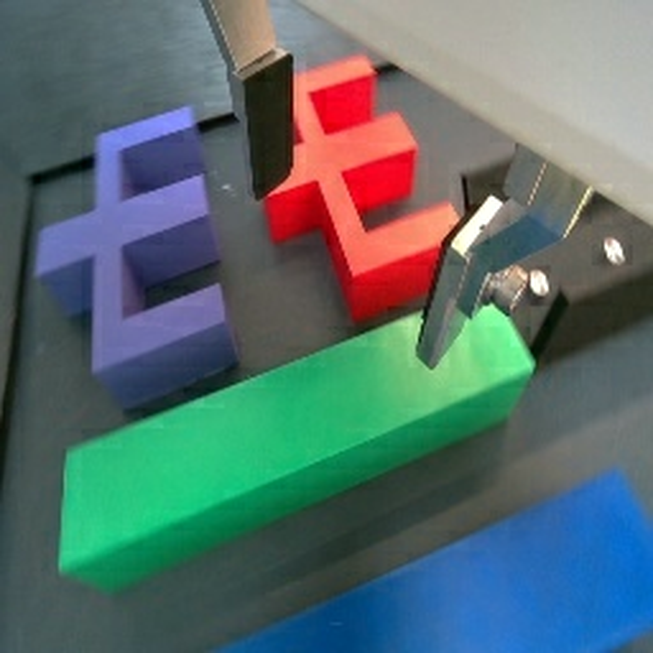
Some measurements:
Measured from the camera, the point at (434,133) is 303 millimetres away.
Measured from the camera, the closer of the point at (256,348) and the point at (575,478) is the point at (575,478).
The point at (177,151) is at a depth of 284 millimetres.
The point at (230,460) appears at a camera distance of 161 millimetres.
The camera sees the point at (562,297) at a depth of 175 millimetres.
